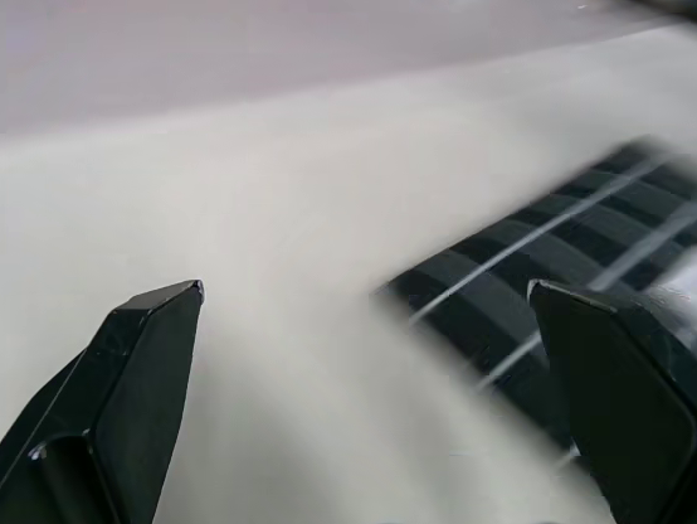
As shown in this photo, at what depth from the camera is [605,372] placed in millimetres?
78

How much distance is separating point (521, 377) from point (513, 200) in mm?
121

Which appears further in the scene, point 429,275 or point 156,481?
point 429,275

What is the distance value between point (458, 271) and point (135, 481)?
0.181 m

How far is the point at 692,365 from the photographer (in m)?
0.068

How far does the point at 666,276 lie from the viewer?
241mm

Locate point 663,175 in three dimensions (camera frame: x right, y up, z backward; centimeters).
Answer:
(20.1, 5.5, -32.3)

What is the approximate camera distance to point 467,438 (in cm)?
16.8

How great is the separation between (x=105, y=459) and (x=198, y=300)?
0.049 metres

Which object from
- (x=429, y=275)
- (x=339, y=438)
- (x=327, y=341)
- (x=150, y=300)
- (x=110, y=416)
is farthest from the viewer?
(x=429, y=275)

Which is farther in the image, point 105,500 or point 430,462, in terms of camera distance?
point 430,462

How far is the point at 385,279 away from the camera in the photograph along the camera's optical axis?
8.60 inches

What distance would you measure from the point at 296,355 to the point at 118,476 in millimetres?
119

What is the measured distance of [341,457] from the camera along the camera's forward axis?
0.152 m

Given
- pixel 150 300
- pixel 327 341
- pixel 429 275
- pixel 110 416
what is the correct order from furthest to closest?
1. pixel 429 275
2. pixel 327 341
3. pixel 150 300
4. pixel 110 416

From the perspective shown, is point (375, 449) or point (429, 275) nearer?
point (375, 449)

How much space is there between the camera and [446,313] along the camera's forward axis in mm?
209

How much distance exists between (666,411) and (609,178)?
28.2 centimetres

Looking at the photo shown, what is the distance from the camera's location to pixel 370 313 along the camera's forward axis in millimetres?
203

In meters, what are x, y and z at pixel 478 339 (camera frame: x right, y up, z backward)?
(0.052, -0.031, -0.200)

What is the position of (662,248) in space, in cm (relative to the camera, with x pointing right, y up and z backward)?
(16.0, 0.7, -25.8)

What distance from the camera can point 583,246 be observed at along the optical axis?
0.826 ft

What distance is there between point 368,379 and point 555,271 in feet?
0.370
